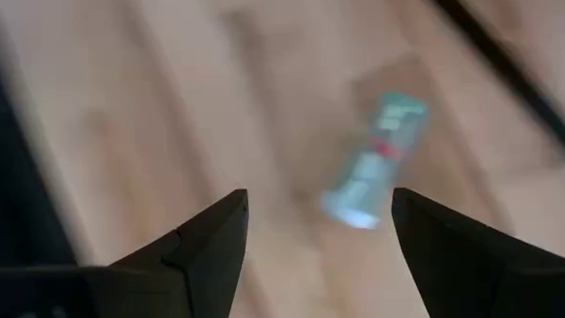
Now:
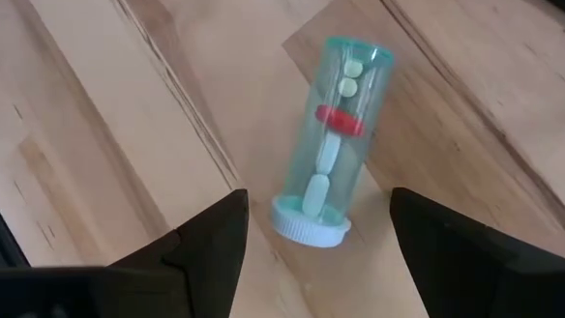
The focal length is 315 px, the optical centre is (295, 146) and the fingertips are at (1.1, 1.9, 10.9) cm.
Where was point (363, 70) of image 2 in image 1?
[405, 115]
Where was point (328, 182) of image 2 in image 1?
[367, 187]
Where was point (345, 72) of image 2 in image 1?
[390, 114]
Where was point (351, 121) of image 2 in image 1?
[393, 148]
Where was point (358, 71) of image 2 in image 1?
[400, 115]
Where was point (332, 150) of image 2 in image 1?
[374, 162]
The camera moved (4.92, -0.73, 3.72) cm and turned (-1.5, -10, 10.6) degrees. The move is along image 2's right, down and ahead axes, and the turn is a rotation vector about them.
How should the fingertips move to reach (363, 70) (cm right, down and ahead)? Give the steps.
Match in image 1: (405, 115)
Lens distortion: small
Corrected for the turn = (405, 115) rotated by (1.5, 10, -10.6) degrees = (462, 77)
Shift in x = 462 - 363 = 99 px
Pixels from centre = 462 - 295 = 167 px
Depth = (focal length * move right - pixels from centre * move ahead) / shift = (315 * 4.92 - 167 * 3.72) / 99 = (1549.8 - 621.24) / 99 = 928.56 / 99 = 9.4 cm
Right of the camera = (x - centre x) * depth / focal length = (363 - 295) * 9.4 / 315 = 2.0 cm
Down from the camera = (y - centre y) * depth / focal length = (70 - 146) * 9.4 / 315 = -2.3 cm
Offset = (right, down, depth) - fingertips = (2.0, -2.3, 9.4) - (1.1, 1.9, 10.9) = (0.9, -4.2, -1.5) cm
If I closed now, would that point be between the fingertips? no
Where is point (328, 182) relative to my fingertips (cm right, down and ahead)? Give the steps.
Match in image 1: (367, 187)
Lens distortion: small
Corrected for the turn = (367, 187) rotated by (1.5, 10, -10.6) degrees = (433, 161)
Shift in x = 433 - 328 = 105 px
Pixels from centre = 433 - 295 = 138 px
Depth = (focal length * move right - pixels from centre * move ahead) / shift = (315 * 4.92 - 138 * 3.72) / 105 = (1549.8 - 513.36) / 105 = 1036.44 / 105 = 9.9 cm
Right of the camera = (x - centre x) * depth / focal length = (328 - 295) * 9.9 / 315 = 1.0 cm
Down from the camera = (y - centre y) * depth / focal length = (182 - 146) * 9.9 / 315 = 1.1 cm
Offset = (right, down, depth) - fingertips = (1.0, 1.1, 9.9) - (1.1, 1.9, 10.9) = (-0.1, -0.8, -1.0) cm
If I closed now, would that point be between the fingertips? maybe
